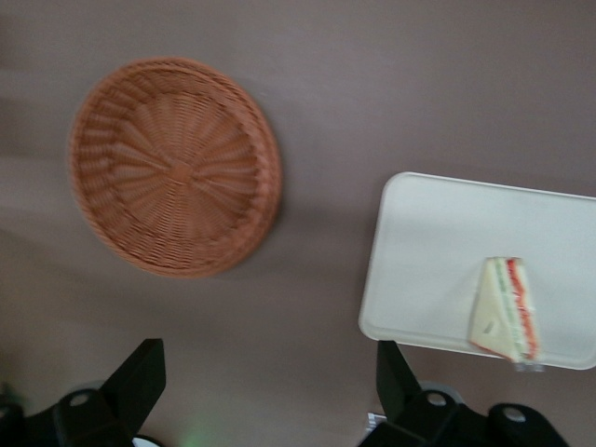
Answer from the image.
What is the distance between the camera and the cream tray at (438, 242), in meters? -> 0.533
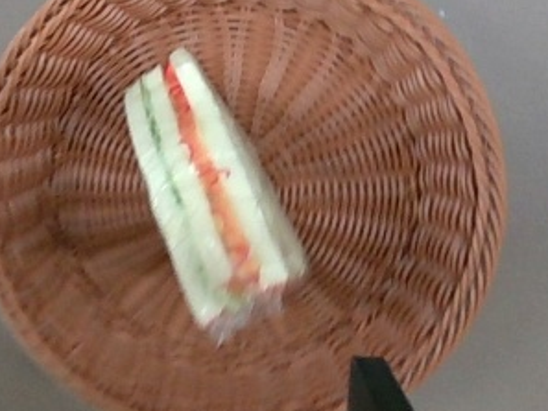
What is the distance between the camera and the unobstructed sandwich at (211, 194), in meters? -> 0.343
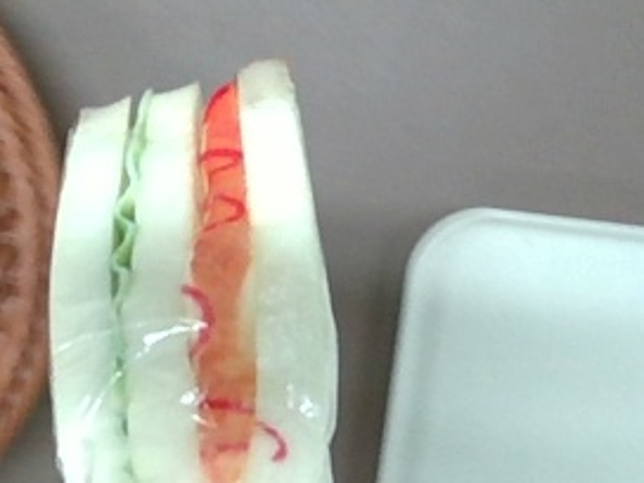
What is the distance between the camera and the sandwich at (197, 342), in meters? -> 0.142
